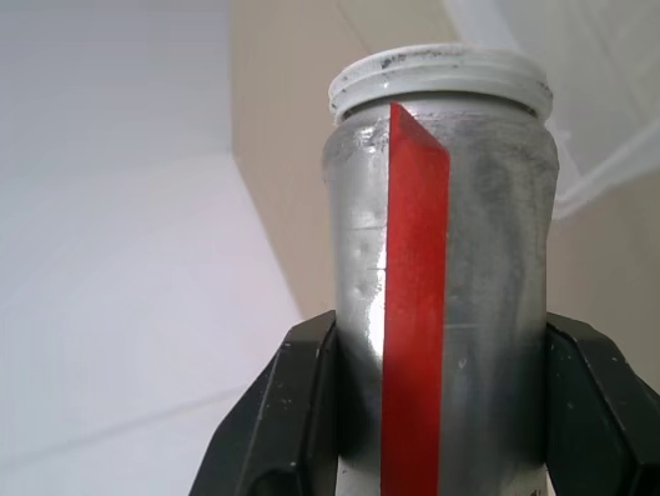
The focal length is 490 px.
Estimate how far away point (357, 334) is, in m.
0.077
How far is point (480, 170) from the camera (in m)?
0.073
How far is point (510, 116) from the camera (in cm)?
7.5
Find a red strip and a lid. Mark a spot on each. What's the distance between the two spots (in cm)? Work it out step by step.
Red strip: pixel (418, 159), depth ≈ 7.2 cm
Lid: pixel (432, 68), depth ≈ 7.3 cm
Gap across the image ≈ 1.4 cm
Depth gap = 7.3 - 7.2 = 0.1 cm
Straight-line distance = √(gap across the image² + depth gap²) = √(1.4² + 0.1²) = 1.4 cm
